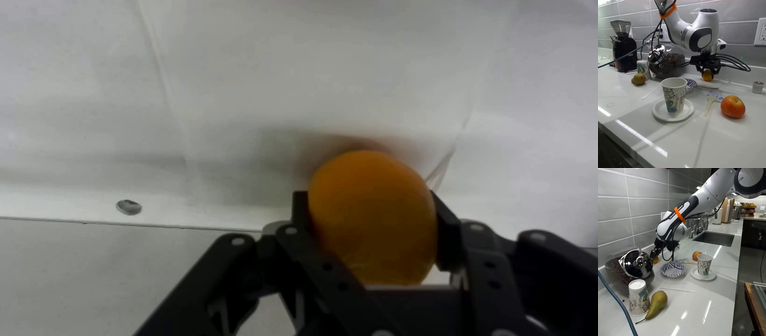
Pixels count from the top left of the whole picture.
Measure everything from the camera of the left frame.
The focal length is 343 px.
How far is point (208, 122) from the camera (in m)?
0.148
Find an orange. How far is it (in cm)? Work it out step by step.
Pixel: (373, 209)
Edges: (312, 217), (436, 217)
Apparent span = 436 - 312 = 124 px
True span: about 4.9 cm
Depth = focal length * true span / apparent span = 343 * 4.9 / 124 = 13.6 cm
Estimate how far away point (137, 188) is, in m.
0.175
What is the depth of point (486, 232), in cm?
12.2
